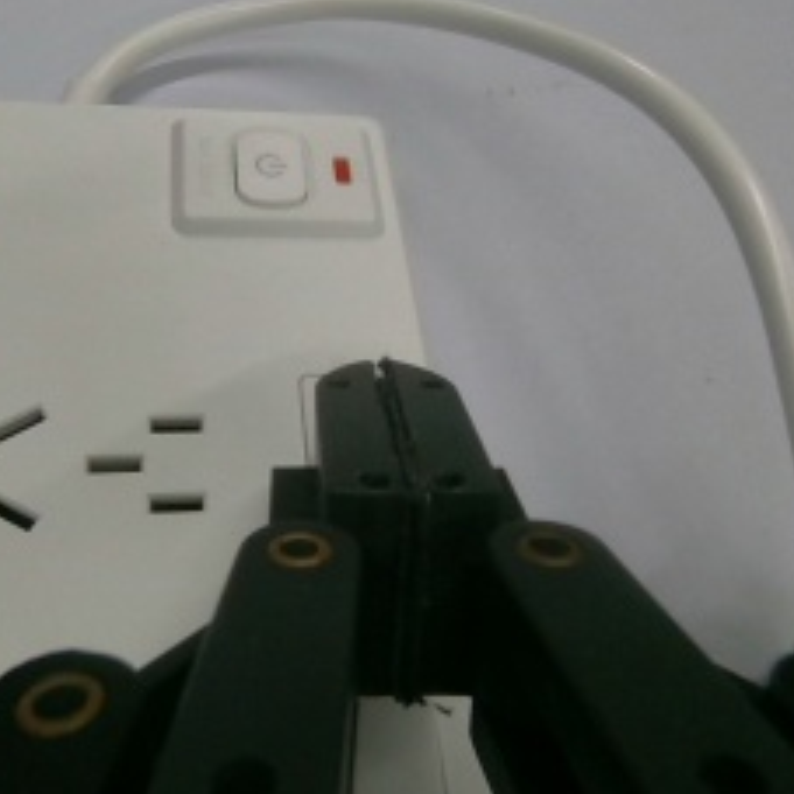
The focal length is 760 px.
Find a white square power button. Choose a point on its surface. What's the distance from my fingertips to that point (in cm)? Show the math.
Where the fingertips would meet: pixel (370, 428), depth ≈ 11.2 cm
White square power button: pixel (271, 169), depth ≈ 14.0 cm
Forward = object depth − fingertip depth = 14.0 − 11.2 = 2.8 cm
Right of the fingertips ≈ -1.6 cm
Down from the fingertips ≈ -4.6 cm
Straight-line distance = √(forward² + right² + down²) = √(2.8² + (-1.6)² + (-4.6)²) = 5.6 cm
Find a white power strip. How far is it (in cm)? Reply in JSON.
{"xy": [159, 271], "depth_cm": 12.9}
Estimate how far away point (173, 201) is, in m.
0.136
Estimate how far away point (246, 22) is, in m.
0.183
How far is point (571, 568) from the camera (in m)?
0.069
